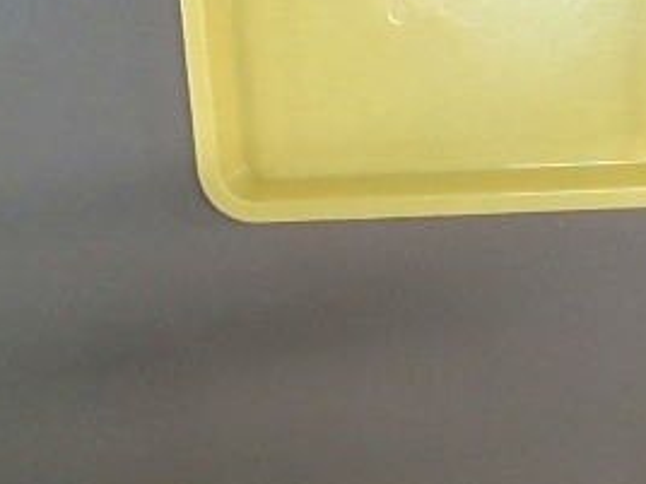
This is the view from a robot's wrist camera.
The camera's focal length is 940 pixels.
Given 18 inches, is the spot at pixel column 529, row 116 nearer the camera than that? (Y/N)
N

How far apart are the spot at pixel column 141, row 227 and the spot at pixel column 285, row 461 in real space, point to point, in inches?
About 7.9 inches.

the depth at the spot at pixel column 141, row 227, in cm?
Roughly 67.6 centimeters from the viewpoint.

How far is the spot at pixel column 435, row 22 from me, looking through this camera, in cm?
60.4 centimeters.

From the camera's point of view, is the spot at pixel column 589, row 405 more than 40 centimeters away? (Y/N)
Y

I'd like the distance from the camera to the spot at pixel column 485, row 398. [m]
Depth: 0.668 meters.

